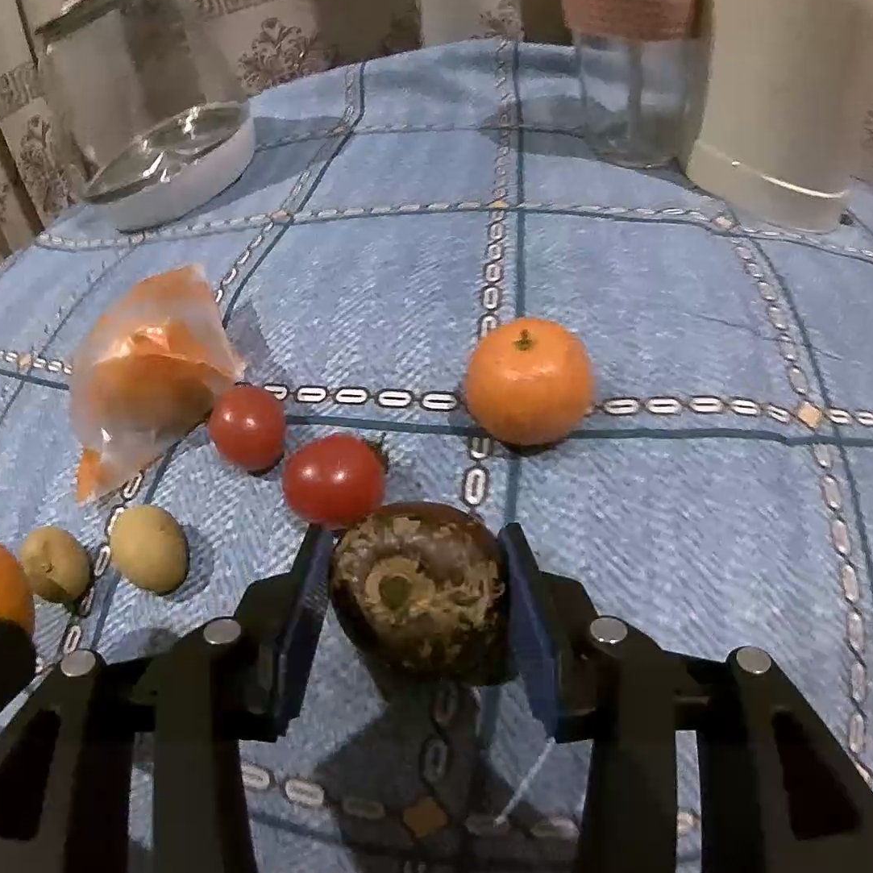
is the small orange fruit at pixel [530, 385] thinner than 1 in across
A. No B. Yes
A. No

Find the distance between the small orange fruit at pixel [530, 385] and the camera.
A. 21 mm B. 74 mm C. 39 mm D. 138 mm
D. 138 mm

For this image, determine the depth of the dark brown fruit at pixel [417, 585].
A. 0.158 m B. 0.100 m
B. 0.100 m

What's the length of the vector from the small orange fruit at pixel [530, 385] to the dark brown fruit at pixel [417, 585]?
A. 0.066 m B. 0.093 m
A. 0.066 m

